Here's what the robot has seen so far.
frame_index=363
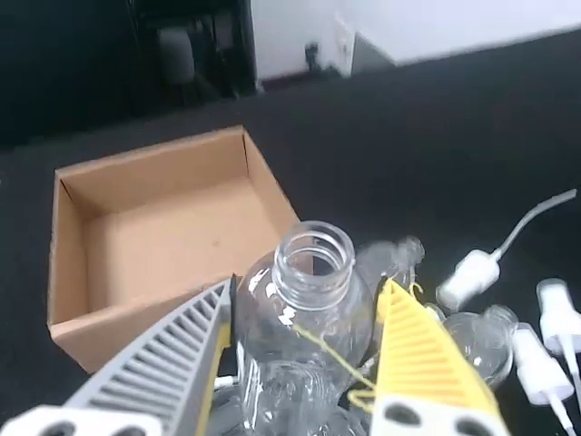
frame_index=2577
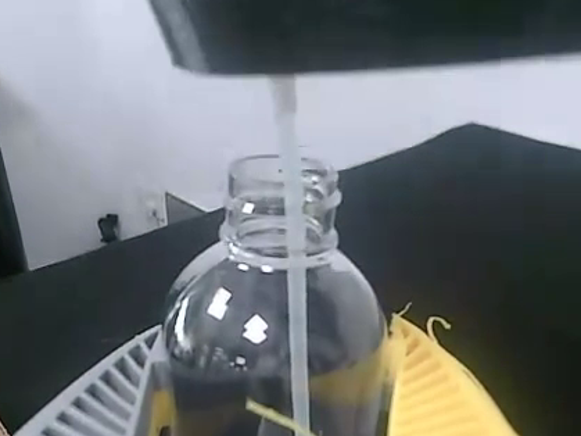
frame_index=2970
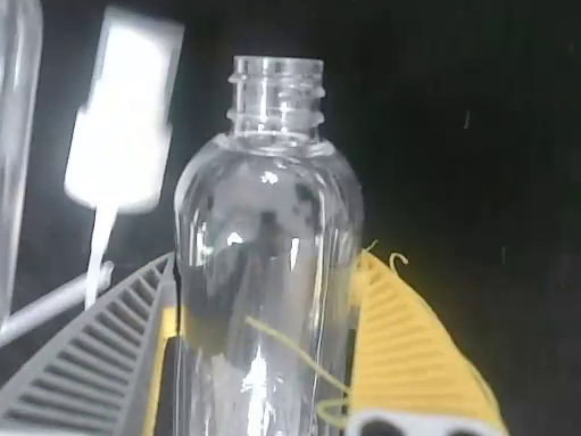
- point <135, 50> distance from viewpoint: 131 mm.
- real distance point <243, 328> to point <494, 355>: 107 mm.
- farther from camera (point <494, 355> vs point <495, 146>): Point <494, 355>.
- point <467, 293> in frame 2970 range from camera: 169 mm.
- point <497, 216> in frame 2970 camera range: 158 mm.
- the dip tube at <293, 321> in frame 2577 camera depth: 108 mm.
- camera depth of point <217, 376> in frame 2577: 109 mm.
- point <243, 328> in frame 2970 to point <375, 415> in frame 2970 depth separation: 29 mm.
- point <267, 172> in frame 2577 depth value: 108 mm.
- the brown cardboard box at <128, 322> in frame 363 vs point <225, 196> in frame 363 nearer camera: The brown cardboard box at <128, 322> in frame 363.
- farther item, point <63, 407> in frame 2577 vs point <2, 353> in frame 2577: Point <2, 353> in frame 2577.
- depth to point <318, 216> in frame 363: 354 mm.
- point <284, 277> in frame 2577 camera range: 109 mm.
